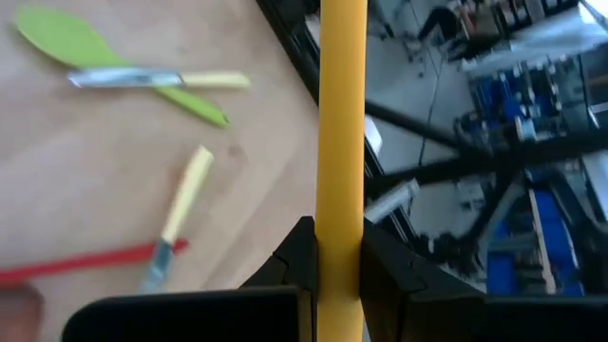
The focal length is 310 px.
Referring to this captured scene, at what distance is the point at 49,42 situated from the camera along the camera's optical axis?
0.794ft

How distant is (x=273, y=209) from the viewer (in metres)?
0.418

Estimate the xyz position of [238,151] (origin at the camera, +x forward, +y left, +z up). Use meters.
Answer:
(0.392, 0.086, 0.029)

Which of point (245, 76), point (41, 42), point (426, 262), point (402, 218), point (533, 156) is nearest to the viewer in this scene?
point (426, 262)

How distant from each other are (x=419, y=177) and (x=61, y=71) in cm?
53.5

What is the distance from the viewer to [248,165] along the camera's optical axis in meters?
0.399

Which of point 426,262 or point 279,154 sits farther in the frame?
point 279,154

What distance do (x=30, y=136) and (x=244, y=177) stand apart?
20.9cm

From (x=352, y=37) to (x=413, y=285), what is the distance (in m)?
0.055

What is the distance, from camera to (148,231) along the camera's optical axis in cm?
28.5

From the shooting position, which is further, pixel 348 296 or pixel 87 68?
pixel 87 68

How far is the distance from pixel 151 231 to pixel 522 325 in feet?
1.003

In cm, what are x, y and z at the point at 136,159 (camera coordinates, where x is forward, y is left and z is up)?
(28.9, 16.1, 1.4)

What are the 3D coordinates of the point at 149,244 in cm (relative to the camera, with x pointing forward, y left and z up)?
(28.3, 14.5, -6.5)

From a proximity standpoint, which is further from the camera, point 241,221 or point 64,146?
point 241,221

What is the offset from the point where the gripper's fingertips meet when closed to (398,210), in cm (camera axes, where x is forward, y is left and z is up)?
(59.4, -20.1, -6.3)

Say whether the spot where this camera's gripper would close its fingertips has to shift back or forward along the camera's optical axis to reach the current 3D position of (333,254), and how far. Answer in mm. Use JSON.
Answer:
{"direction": "back", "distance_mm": 25}

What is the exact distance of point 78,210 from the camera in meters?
0.245

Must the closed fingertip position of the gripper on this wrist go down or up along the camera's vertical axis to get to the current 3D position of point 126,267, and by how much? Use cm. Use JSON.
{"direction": "down", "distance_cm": 6.1}

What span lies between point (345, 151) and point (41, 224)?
257 millimetres

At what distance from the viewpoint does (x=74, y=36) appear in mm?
256

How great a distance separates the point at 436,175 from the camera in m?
0.557

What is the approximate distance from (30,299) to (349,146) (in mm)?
256

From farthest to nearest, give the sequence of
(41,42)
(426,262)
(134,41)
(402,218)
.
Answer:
(402,218)
(134,41)
(41,42)
(426,262)

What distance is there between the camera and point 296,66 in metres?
0.522

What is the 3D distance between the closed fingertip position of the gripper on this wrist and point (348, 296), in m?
0.030

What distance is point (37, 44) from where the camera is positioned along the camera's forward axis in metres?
0.236
